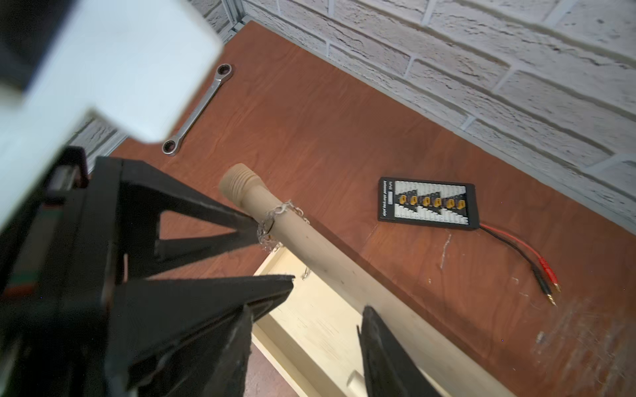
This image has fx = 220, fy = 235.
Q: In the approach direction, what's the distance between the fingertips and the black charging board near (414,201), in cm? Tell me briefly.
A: 24.7 centimetres forward.
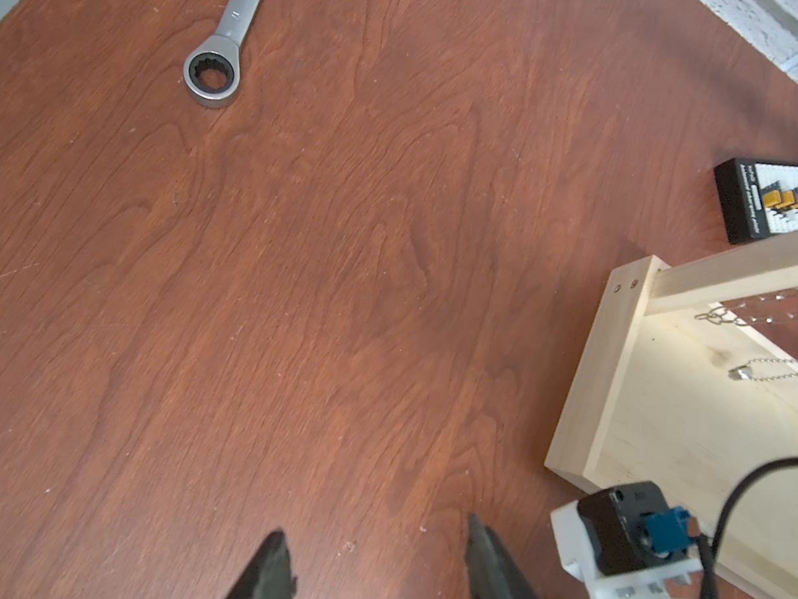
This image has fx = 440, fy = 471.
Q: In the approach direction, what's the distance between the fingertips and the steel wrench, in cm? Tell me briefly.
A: 24.6 centimetres forward.
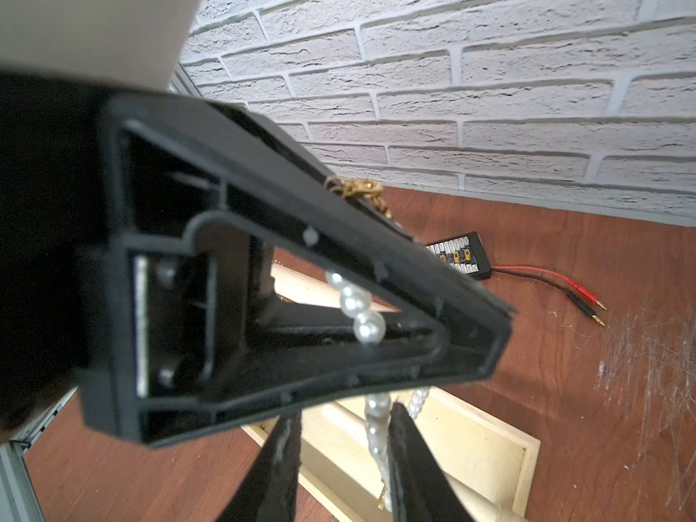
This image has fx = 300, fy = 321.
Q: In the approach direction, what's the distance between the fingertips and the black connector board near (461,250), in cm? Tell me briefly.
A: 31.9 centimetres forward.
